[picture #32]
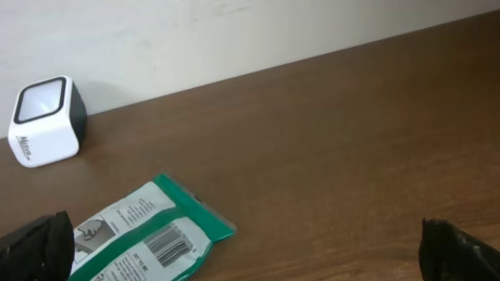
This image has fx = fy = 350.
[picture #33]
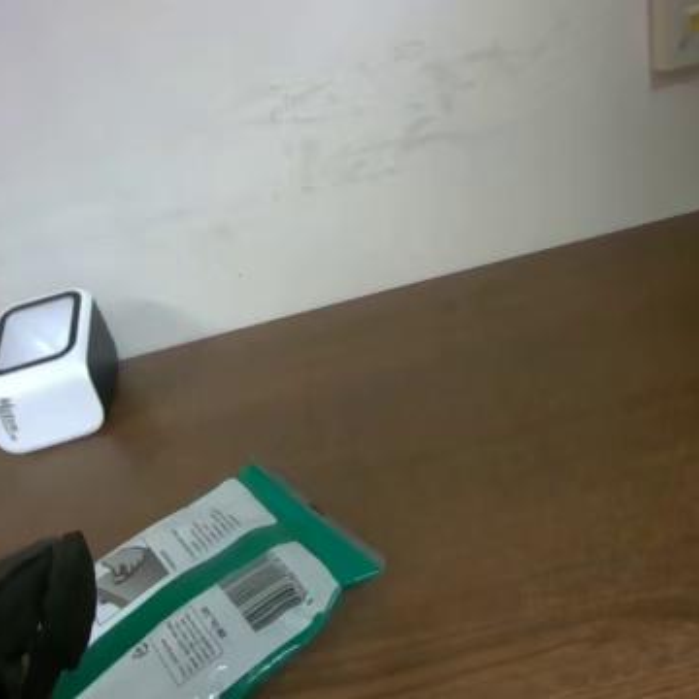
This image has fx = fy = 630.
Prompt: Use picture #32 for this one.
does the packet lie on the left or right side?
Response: left

